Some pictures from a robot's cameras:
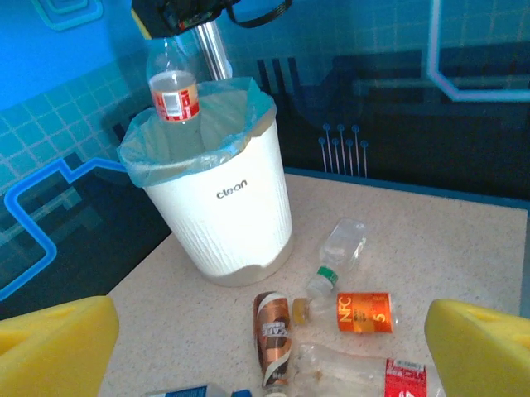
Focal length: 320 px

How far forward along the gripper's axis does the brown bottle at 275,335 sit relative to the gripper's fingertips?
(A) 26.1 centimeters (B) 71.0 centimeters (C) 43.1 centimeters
A

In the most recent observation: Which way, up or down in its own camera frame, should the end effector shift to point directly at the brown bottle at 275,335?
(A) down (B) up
A

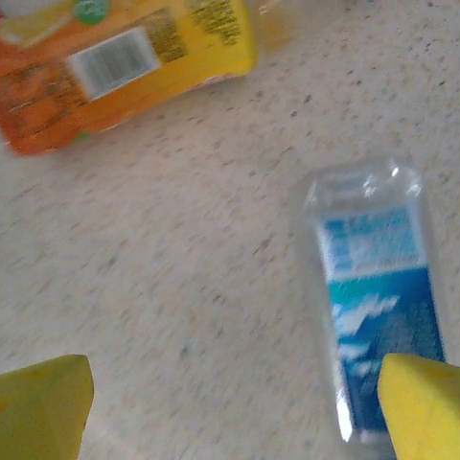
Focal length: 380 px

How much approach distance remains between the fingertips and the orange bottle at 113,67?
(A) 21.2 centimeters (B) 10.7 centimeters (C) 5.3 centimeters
B

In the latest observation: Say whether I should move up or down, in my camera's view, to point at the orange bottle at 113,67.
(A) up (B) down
A

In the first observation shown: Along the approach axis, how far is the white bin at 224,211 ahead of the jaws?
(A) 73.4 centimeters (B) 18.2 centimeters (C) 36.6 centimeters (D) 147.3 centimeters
C

